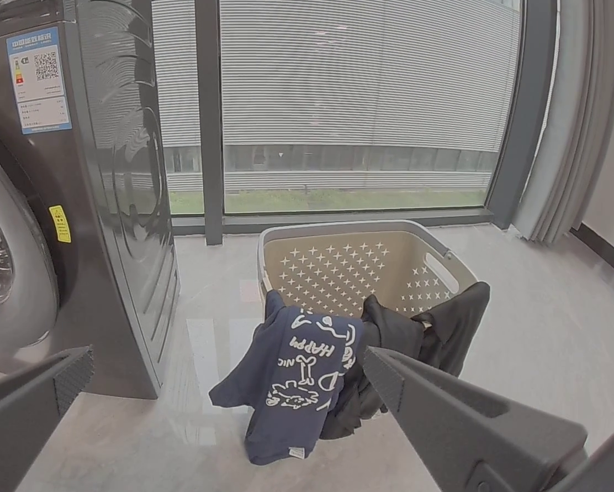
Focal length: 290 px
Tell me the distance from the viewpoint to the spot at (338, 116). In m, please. 1.087 m.
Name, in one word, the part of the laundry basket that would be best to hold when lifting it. Handles
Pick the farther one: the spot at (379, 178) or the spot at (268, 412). That would be the spot at (379, 178).
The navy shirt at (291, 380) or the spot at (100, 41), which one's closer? The spot at (100, 41), I think.
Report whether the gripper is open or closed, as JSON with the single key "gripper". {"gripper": "open"}
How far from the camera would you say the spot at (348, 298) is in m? 0.745 m from the camera.
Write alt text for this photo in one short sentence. A robot gripper reaches toward dark clothes draped over a laundry basket beside a washing machine and a large window.
